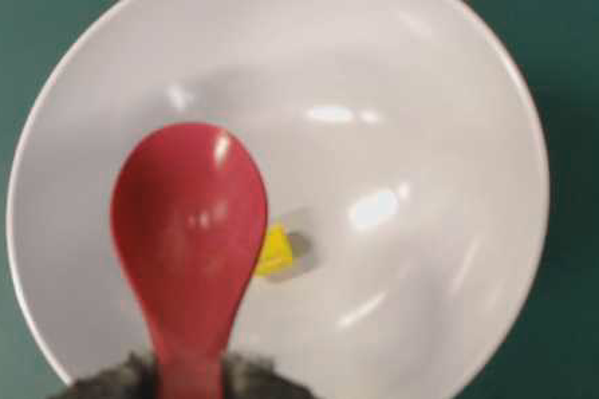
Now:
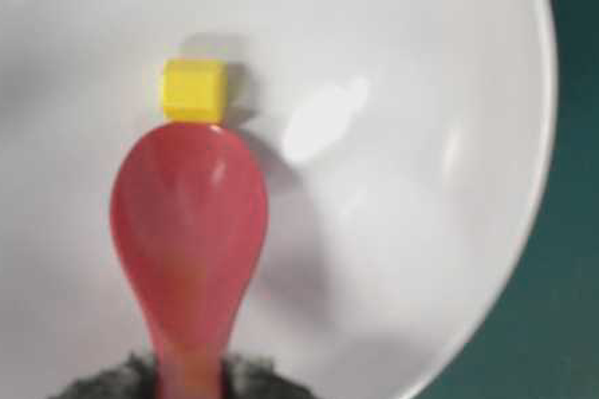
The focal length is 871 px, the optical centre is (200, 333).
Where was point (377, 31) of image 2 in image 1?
[426, 171]
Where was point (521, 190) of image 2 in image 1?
[528, 259]
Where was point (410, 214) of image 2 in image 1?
[443, 298]
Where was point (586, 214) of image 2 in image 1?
[585, 341]
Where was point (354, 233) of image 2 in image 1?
[397, 316]
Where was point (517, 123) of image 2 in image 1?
[527, 216]
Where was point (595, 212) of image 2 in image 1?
[593, 339]
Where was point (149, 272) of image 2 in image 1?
moved
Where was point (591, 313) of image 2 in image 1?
out of view
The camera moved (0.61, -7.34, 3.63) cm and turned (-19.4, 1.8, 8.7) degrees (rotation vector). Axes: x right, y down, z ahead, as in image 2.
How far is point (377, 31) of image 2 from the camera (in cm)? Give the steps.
Same point in image 1: (426, 171)
Lens distortion: small
Without the rotation = (426, 171) rotated by (19.4, -1.8, -8.7) degrees = (371, -202)
Shift in y = -202 - 31 = -233 px
Pixels from centre = -202 - 333 = -535 px
Depth = (focal length · move down - pixels from centre · move ahead) / shift = (871 · (-7.34) - (-535) · 3.63) / (-233) = (-6393.14 - (-1942.05)) / (-233) = -4451.09 / (-233) = 19.1 cm
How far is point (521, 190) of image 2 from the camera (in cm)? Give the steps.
Same point in image 1: (528, 259)
Lens distortion: small
Without the rotation = (528, 259) rotated by (19.4, -1.8, -8.7) degrees = (489, -109)
Shift in y = -109 - 190 = -299 px
Pixels from centre = -109 - 333 = -442 px
Depth = (focal length · move down - pixels from centre · move ahead) / shift = (871 · (-7.34) - (-442) · 3.63) / (-299) = (-6393.14 - (-1604.46)) / (-299) = -4788.68 / (-299) = 16.0 cm
